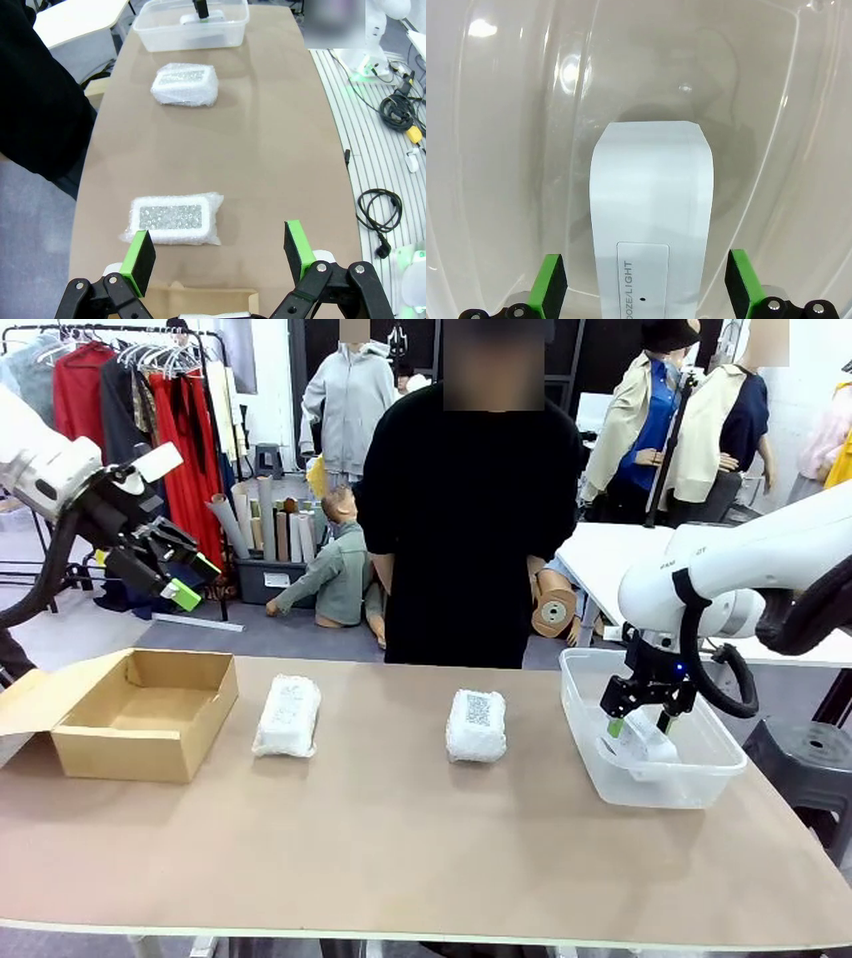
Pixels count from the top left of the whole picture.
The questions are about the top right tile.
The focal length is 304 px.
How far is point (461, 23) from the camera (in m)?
0.15
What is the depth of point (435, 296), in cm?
11.2
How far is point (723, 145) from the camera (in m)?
0.17
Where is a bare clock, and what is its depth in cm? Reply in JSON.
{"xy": [652, 200], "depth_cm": 10.9}
